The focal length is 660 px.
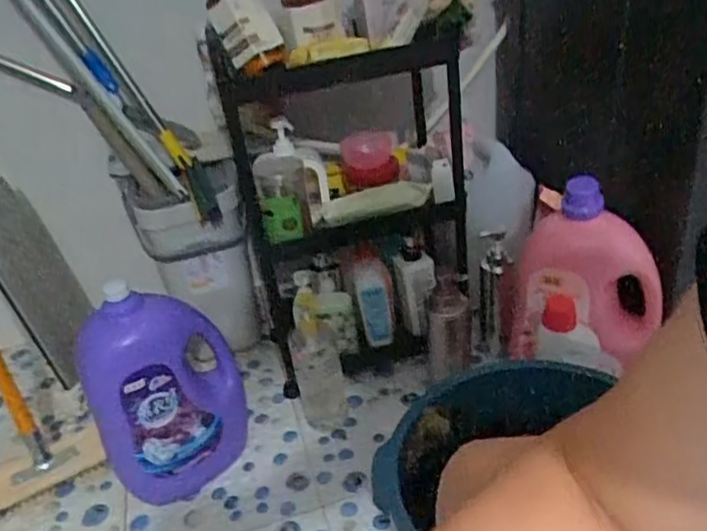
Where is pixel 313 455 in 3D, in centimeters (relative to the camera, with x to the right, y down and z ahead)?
(-6.4, 30.7, 105.9)

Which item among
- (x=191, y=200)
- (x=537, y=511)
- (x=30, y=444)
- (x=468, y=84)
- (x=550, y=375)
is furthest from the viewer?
(x=468, y=84)

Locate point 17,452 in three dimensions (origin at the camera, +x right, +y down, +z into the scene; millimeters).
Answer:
(-600, 333, 1169)

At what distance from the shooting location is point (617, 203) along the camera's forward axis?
1.009m

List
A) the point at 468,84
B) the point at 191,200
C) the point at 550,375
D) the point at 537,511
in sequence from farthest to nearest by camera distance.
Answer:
1. the point at 468,84
2. the point at 191,200
3. the point at 550,375
4. the point at 537,511

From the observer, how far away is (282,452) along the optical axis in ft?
3.529

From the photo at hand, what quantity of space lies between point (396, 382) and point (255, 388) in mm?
254

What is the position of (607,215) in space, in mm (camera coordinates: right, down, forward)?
(391, -76, 1007)

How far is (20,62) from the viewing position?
1.167m

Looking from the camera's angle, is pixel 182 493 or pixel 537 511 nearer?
pixel 537 511

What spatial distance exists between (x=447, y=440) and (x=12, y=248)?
2.648 ft

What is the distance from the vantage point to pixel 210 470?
102.5 centimetres

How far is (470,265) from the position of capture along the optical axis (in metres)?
1.144

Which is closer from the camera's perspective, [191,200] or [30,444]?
[30,444]

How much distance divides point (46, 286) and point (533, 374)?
84.3 centimetres

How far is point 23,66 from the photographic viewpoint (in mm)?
1184

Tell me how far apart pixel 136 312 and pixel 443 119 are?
31.65 inches

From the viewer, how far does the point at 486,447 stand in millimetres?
416

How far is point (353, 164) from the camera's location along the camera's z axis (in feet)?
3.992

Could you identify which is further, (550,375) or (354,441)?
(354,441)

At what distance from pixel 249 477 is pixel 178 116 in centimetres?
77.8

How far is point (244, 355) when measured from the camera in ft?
4.189

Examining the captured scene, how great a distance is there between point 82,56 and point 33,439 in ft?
1.965
